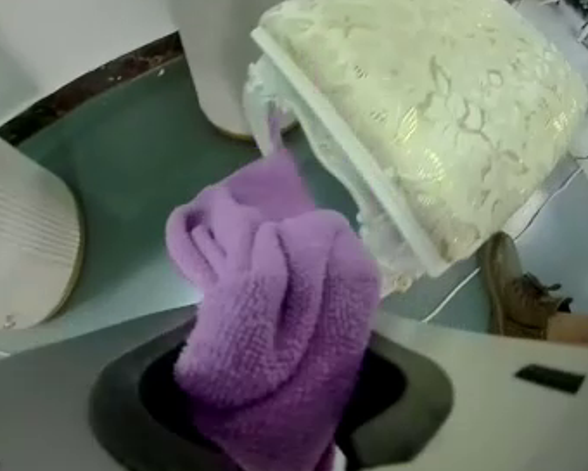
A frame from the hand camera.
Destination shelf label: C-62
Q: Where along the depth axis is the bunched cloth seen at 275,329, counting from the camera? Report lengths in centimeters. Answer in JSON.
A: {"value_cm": 8.3}
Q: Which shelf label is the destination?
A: C-62.
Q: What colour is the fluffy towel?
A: Purple.
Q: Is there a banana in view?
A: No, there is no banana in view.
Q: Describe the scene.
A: A soft cloth hangs in front of the camera, above a dark opening in a grey surface. Behind it are a pale yellow-green patterned item with a light trim and some whitish rounded containers on a green surface. A brown shoe is visible at the right.
